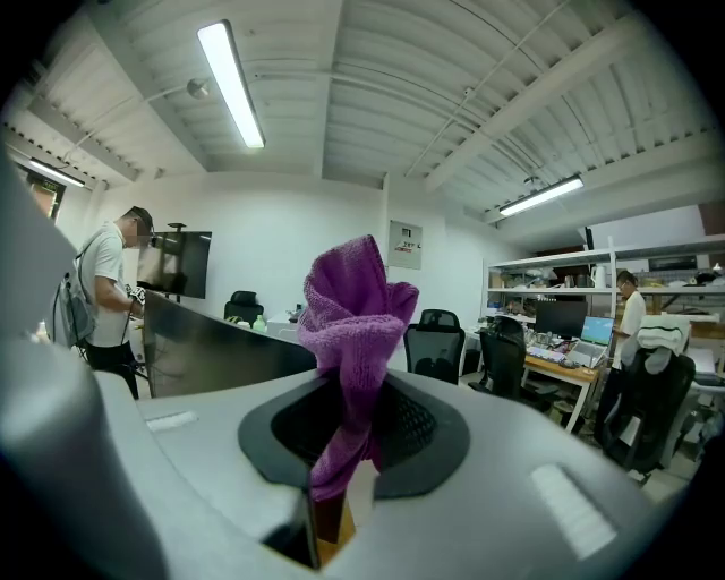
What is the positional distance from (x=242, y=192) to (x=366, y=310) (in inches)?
97.96

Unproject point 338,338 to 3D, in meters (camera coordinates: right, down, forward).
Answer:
(-0.013, 0.026, 0.085)

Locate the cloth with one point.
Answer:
[350, 318]

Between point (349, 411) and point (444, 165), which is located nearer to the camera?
point (349, 411)

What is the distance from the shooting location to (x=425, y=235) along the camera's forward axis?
2016mm

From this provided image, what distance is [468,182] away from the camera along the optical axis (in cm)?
187.7

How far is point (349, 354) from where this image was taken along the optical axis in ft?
0.274

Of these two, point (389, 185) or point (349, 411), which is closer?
point (349, 411)

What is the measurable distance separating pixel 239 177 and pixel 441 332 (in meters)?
2.826

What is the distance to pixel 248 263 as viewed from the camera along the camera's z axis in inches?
68.58

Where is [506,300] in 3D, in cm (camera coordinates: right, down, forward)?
(239.0, 22.4, 232.9)

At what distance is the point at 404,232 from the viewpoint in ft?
6.417

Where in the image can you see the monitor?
(214, 350)

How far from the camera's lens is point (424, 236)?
2011 mm

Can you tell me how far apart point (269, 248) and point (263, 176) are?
3.217 feet

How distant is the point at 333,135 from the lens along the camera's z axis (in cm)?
141.7

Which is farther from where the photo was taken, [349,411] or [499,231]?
[499,231]

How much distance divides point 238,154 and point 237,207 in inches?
28.60

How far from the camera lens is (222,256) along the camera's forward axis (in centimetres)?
166.2
